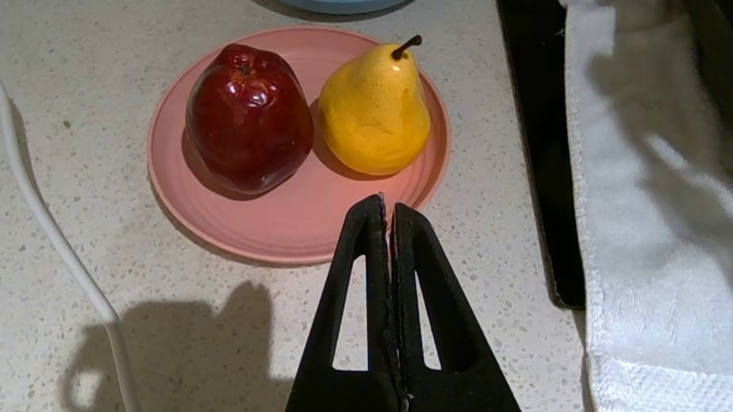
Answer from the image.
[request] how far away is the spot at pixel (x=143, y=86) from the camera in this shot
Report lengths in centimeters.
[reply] It's roughly 37.2 centimeters from the lens.
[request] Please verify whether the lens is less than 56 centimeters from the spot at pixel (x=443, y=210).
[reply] Yes.
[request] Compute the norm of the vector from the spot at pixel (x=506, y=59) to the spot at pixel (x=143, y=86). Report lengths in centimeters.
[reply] Around 27.8 centimeters.
